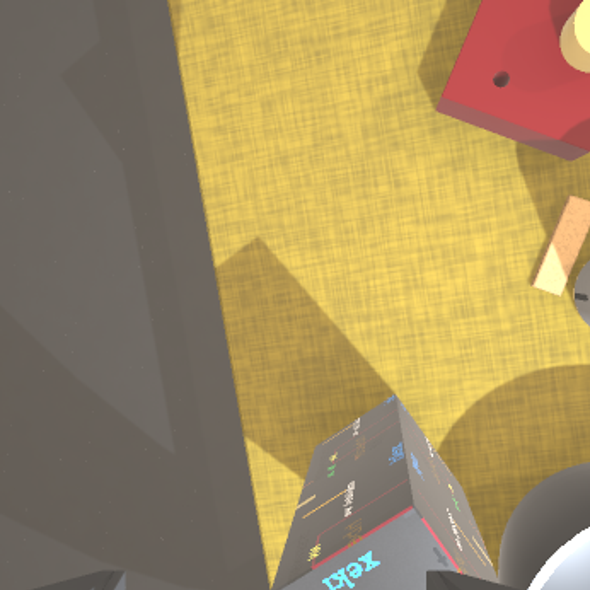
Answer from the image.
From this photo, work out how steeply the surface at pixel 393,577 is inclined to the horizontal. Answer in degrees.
~0°

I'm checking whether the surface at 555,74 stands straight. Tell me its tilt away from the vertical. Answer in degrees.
~90°

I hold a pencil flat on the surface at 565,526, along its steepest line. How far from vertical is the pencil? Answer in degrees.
~4°

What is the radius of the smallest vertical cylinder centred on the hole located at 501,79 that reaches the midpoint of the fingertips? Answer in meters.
~0.19 meters

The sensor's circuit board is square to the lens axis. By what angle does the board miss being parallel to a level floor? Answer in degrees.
~8°

